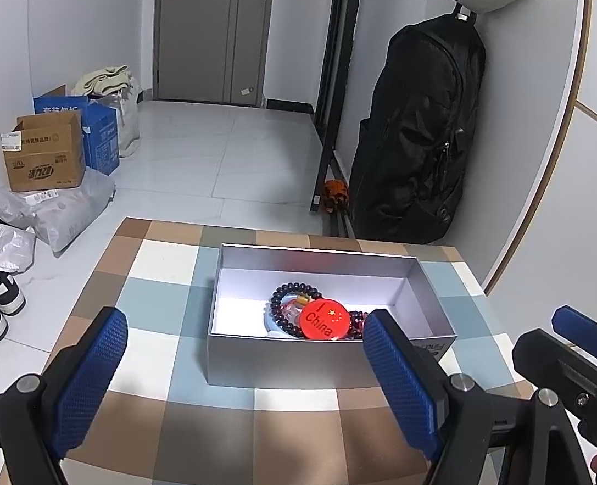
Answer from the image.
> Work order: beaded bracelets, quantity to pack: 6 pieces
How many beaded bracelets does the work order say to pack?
6 pieces
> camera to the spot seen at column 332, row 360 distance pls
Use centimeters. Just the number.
22.1
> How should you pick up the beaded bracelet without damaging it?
Grip it gently and lift it slowly so that its string doesn't snag or snap.
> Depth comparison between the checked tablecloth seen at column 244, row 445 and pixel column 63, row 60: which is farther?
pixel column 63, row 60
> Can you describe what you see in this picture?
Two blue-padded gripper fingers are in front of an open grey box holding dark beads and a round red item marked 'China' on a checked tablecloth, with a black backpack, boxes and bags on the floor behind.
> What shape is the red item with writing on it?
It is round, like a disc.
